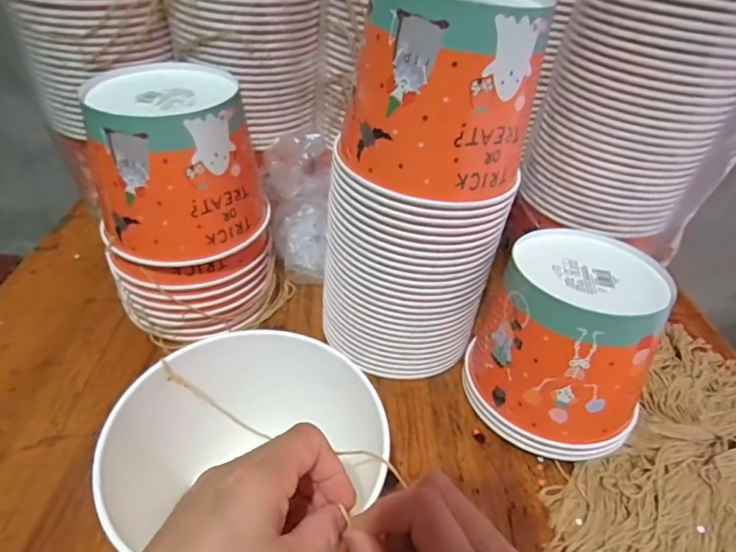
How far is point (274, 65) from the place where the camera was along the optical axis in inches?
20.90

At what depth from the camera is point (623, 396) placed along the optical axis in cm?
40.2

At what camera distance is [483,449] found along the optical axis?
44.7 centimetres

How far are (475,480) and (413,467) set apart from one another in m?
0.054

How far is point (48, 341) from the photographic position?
0.498 m

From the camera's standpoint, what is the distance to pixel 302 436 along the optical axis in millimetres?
236

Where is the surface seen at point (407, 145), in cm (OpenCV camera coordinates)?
(2.9, -9.5, 35.5)

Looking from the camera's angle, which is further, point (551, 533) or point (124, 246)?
point (124, 246)

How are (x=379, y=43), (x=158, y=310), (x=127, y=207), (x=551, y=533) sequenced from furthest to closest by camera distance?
(x=158, y=310) → (x=127, y=207) → (x=551, y=533) → (x=379, y=43)

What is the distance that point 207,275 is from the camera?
1.560ft

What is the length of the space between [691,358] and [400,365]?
1.058ft

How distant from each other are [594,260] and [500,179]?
129mm

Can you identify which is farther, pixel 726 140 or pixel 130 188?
pixel 726 140

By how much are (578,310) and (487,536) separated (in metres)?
0.201

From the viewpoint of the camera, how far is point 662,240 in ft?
1.625

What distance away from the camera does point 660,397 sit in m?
0.498

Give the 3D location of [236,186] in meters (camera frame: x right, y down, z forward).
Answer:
(-0.121, -0.082, 0.449)

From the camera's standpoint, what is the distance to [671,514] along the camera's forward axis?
38.1 cm

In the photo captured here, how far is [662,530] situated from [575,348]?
6.03 inches

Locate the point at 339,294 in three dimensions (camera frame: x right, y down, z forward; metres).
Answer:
(-0.030, 0.019, 0.509)

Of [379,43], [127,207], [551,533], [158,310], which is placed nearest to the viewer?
[379,43]

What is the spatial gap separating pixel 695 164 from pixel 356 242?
0.339 m

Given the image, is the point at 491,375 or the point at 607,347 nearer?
the point at 607,347
